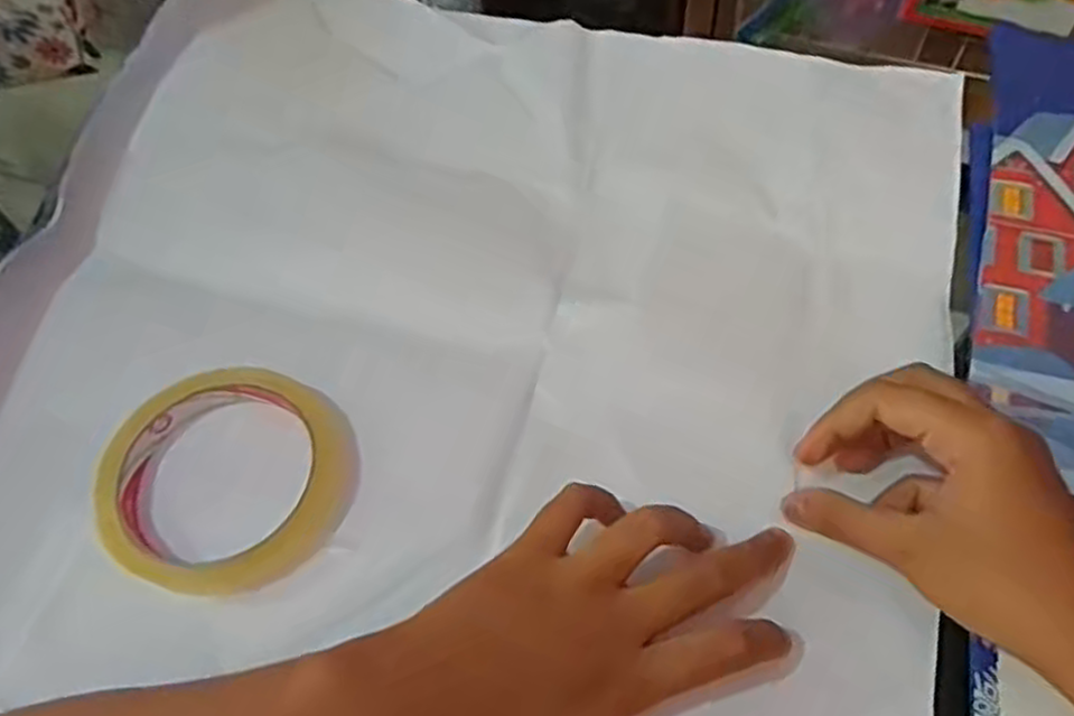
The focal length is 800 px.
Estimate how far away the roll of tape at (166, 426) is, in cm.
31.7
